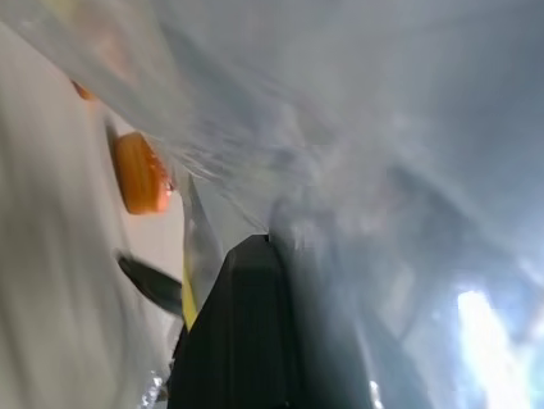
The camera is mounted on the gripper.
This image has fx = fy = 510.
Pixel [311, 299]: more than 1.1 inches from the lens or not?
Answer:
yes
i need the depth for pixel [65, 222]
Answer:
about 11.0 inches
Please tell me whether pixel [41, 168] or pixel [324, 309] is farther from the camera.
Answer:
pixel [41, 168]
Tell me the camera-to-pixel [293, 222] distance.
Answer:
about 3.3 inches
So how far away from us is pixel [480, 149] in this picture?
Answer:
about 3.8 inches
